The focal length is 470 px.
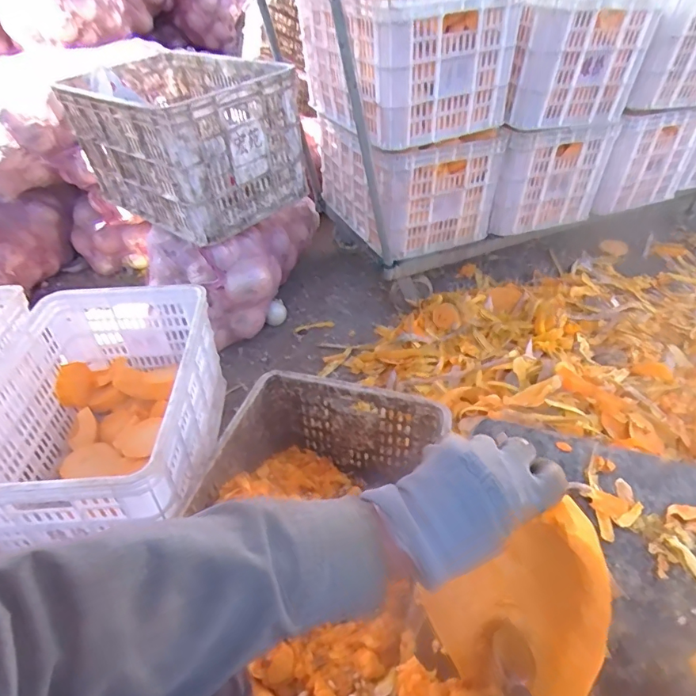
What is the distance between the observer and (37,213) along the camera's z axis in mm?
1428

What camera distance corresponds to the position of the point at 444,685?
1.492ft

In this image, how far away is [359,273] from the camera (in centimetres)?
150.6

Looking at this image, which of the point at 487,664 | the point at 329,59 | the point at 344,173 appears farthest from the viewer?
the point at 344,173

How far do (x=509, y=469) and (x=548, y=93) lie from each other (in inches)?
42.33

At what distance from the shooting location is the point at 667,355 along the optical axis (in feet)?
3.892

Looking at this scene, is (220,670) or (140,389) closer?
(220,670)

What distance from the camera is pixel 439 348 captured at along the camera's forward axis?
4.089ft

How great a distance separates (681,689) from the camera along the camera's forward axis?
0.447 m

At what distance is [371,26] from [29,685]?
1110 millimetres

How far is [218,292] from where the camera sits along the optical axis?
1.126 meters

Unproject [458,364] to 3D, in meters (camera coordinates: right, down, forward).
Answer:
(0.276, 0.042, 1.169)

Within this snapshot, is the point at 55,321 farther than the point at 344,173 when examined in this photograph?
No

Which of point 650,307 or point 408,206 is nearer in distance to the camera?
point 408,206

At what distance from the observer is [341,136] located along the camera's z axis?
4.160 feet

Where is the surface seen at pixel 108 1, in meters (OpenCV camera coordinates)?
(-0.688, -0.995, 1.340)

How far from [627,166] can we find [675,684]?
1.310 metres

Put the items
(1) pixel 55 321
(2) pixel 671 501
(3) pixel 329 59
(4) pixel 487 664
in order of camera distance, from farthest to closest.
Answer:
(3) pixel 329 59, (1) pixel 55 321, (2) pixel 671 501, (4) pixel 487 664

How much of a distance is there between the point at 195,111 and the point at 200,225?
24.4 cm

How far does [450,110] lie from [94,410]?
1063 millimetres

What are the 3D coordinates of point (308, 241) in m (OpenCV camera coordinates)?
(-0.123, -0.331, 1.446)

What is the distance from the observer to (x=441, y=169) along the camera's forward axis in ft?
3.762

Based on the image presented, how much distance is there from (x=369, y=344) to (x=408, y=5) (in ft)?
2.508
